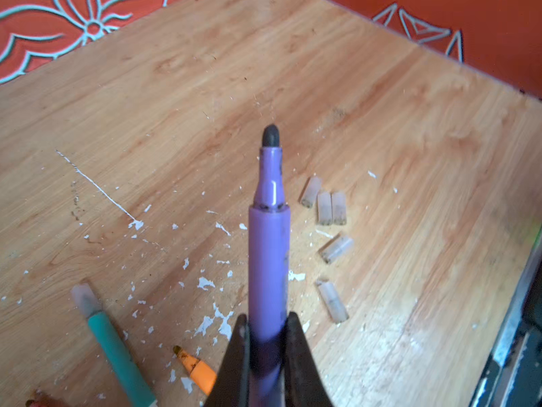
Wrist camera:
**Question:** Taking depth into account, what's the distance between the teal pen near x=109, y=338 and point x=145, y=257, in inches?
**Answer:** Close to 2.9 inches.

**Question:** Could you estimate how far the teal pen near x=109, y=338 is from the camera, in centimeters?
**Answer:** About 20.8 centimeters.

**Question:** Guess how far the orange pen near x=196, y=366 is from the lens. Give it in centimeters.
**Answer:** It's roughly 20.2 centimeters from the lens.

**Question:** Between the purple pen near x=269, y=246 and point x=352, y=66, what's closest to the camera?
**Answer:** Closer: the purple pen near x=269, y=246

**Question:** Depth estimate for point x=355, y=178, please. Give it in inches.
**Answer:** Around 11.9 inches.

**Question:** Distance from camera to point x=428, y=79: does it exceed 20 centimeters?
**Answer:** yes

